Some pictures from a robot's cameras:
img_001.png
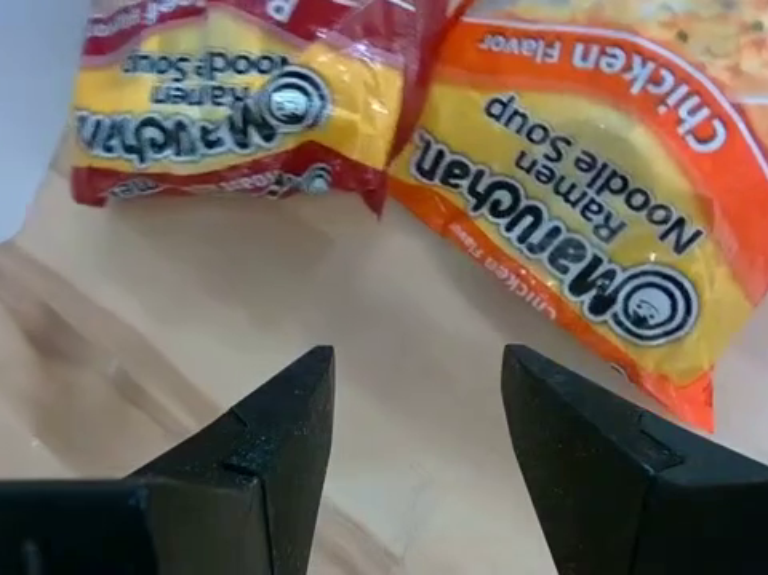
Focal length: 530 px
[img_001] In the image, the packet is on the left.
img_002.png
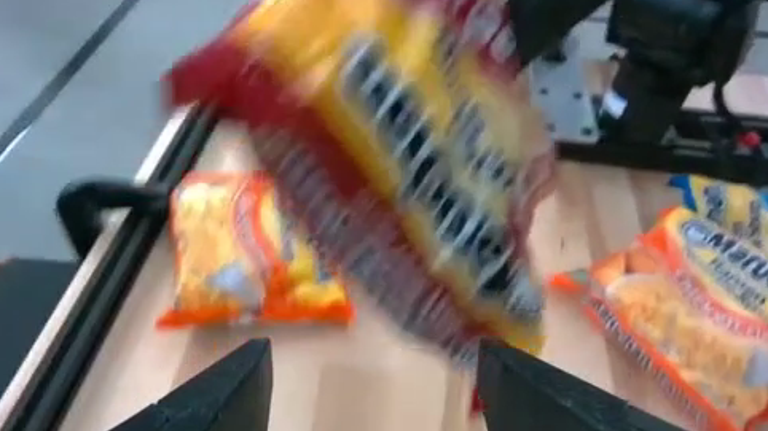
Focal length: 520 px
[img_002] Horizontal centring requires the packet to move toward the left.
